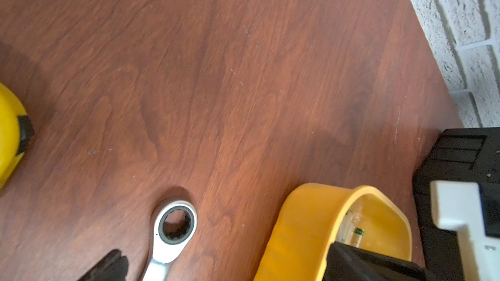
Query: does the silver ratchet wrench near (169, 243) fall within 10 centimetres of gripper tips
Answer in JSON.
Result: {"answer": true}
